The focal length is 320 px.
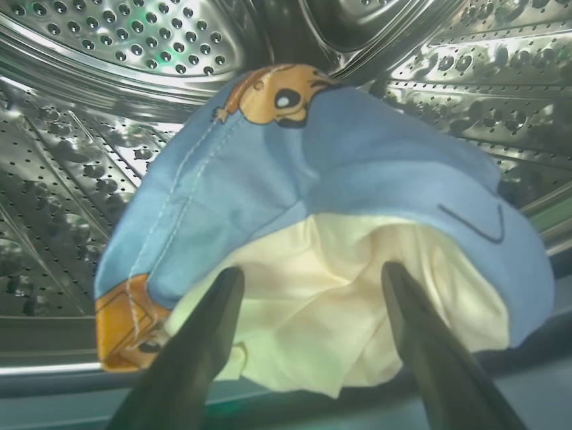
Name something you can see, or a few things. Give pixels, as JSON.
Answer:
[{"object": "clothes", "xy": [349, 163]}]

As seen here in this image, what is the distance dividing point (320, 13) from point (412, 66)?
0.097 m

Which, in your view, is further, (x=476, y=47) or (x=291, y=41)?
(x=291, y=41)

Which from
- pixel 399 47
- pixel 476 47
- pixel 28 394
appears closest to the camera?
pixel 28 394

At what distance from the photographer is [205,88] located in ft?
1.097

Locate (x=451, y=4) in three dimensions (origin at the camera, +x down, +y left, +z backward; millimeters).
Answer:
(-181, -142, -272)

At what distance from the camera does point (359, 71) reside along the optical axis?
0.331 metres

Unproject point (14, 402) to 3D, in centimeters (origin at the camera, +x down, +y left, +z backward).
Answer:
(6.5, 9.5, -11.4)

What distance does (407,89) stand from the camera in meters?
0.304

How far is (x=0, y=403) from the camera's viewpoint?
0.366ft

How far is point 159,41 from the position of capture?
303 millimetres

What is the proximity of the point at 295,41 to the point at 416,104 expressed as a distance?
4.95 inches

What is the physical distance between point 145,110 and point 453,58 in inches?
11.04

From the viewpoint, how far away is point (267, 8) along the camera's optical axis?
0.286 metres

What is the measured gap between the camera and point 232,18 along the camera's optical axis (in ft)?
0.955

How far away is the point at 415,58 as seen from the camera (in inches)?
11.96

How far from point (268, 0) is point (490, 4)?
0.587 feet
